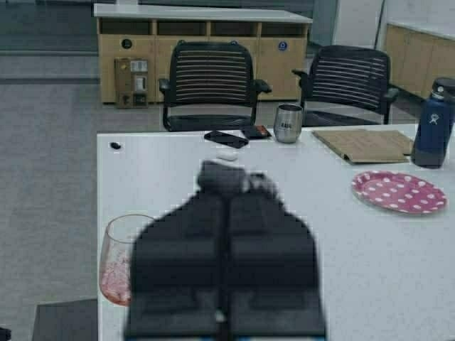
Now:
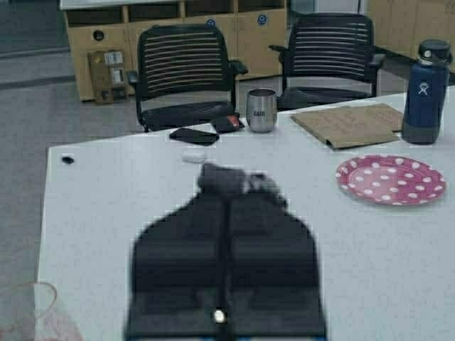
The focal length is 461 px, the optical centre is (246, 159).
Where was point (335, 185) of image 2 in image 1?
[350, 192]
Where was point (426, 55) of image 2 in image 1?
[439, 90]
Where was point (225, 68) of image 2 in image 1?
[249, 85]
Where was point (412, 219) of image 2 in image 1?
[415, 225]
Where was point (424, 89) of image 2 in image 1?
[435, 120]
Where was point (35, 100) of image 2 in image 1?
[58, 98]
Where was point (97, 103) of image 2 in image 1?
[118, 106]
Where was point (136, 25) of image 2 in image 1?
[164, 38]
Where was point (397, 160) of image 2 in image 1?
[405, 178]
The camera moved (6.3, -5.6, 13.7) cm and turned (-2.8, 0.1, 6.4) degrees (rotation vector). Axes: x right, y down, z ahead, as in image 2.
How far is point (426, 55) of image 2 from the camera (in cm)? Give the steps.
In image 1: (439, 90)
Lens distortion: small
With the camera's turn undone = (439, 90) rotated by (2.8, -0.1, -6.4) degrees = (430, 46)
Parallax in y = 46 - 55 = -9 px, too small to triangulate
Estimated depth: about 100.9 cm
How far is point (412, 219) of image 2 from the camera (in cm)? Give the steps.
In image 1: (415, 225)
Lens distortion: small
With the camera's turn undone = (415, 225) rotated by (2.8, -0.1, -6.4) degrees = (418, 183)
Parallax in y = 183 - 219 = -36 px
Pixels from centre = 183 - 159 = 24 px
Depth = (focal length * move down - pixels from centre * move ahead) / parallax = (461 * (-5.6) - 24 * 13.7) / (-36) = (-2581.6 - 328.8) / (-36) = -2910.4 / (-36) = 80.8 cm
